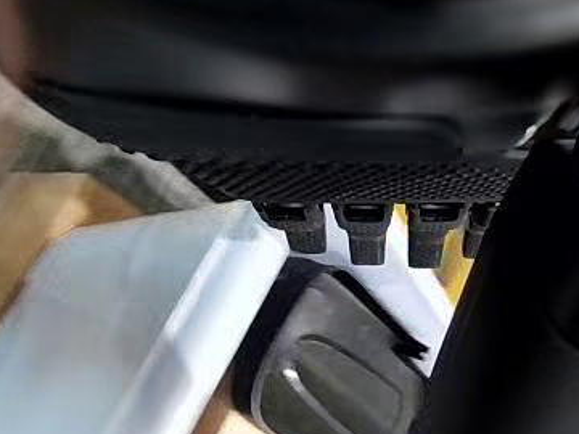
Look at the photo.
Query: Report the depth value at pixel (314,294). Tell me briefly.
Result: Estimated at 36.8 cm.
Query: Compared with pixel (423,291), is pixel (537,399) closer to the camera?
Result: Yes
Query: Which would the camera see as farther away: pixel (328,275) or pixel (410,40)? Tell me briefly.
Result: Looks like pixel (328,275).
